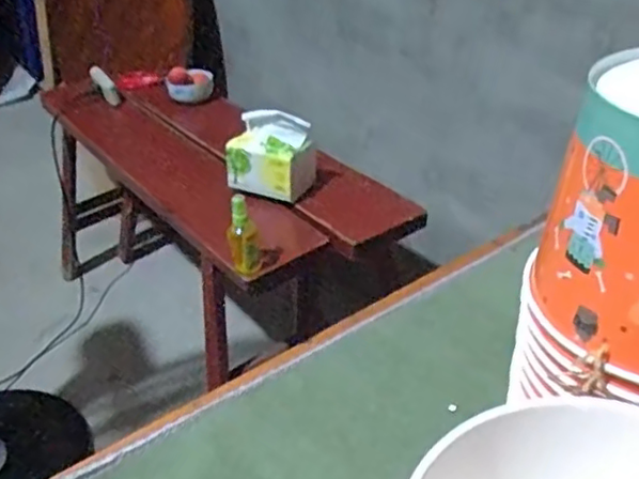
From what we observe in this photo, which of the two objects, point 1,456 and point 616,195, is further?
point 1,456

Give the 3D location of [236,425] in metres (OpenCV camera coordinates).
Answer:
(-0.061, 0.137, 0.498)

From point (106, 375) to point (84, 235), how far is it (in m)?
0.444

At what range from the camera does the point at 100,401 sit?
149.1 centimetres

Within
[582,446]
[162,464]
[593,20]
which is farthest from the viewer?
[593,20]

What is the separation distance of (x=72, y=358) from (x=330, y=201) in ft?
2.873

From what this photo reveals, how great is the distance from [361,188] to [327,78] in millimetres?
408

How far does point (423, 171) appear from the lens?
53.15 inches

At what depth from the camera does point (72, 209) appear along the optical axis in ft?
5.586

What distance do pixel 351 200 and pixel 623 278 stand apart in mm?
827

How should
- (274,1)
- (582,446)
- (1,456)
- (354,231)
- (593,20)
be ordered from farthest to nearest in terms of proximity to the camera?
1. (274,1)
2. (1,456)
3. (354,231)
4. (593,20)
5. (582,446)

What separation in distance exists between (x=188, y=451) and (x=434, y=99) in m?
0.927

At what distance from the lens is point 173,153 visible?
63.08 inches

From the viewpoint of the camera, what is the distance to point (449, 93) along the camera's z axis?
1.210m

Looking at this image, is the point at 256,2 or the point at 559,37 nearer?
the point at 559,37

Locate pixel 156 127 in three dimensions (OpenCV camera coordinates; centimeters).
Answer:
(-38.7, -26.5, 158.8)

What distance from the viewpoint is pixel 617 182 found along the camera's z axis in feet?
1.090

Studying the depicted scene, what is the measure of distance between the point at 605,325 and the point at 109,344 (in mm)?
1305

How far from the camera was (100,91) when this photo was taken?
1.547 meters

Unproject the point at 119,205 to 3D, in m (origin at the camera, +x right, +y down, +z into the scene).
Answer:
(-0.542, -0.091, 1.810)

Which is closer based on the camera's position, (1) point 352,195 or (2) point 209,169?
(1) point 352,195

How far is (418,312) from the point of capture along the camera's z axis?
591mm

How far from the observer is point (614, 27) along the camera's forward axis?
87.6cm
